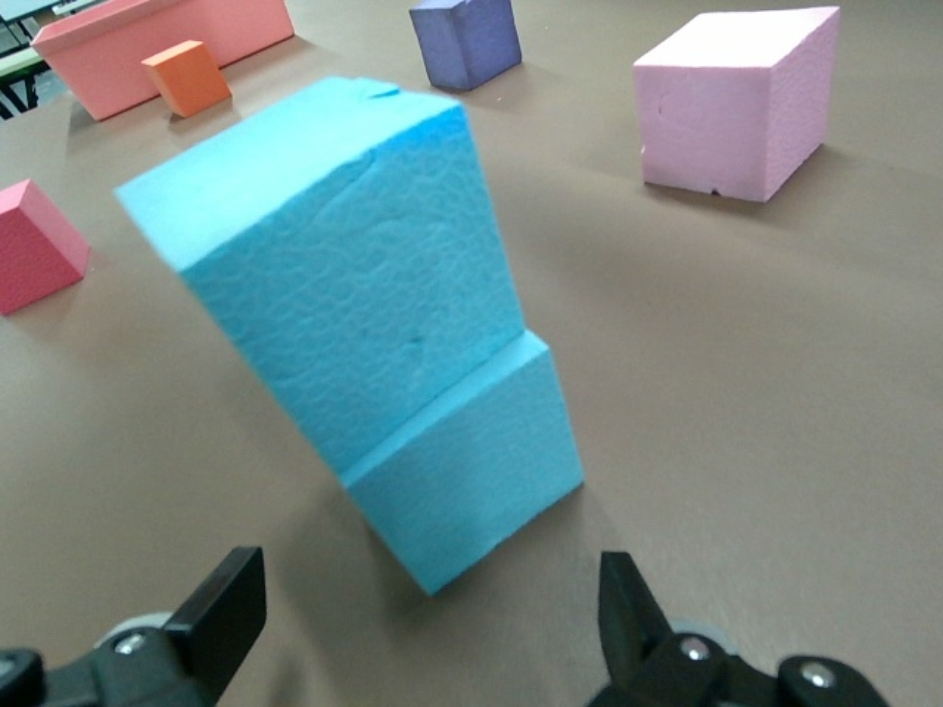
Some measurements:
From the image, the width of the orange cube at (x=184, y=72) is estimated at 7.3 cm.
When the orange cube at (x=184, y=72) and the blue block at (x=486, y=457) are compared by distance to the camera, the closer is the blue block.
